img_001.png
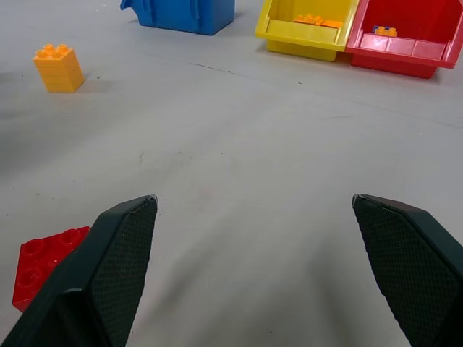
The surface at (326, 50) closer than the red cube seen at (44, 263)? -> No.
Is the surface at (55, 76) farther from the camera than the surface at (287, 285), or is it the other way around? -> The surface at (55, 76).
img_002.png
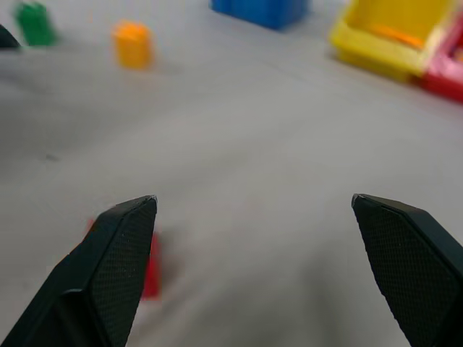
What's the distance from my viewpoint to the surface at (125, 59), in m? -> 0.320 meters.
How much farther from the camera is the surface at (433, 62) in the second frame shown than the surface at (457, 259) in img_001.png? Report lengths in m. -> 0.286 meters.
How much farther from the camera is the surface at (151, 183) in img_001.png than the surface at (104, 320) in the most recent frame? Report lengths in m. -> 0.142 meters.
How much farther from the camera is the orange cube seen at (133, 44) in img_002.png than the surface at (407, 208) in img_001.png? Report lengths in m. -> 0.231 meters.
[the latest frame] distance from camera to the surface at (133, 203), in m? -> 0.090 meters.
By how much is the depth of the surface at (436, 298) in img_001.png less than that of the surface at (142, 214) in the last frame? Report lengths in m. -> 0.025 meters.
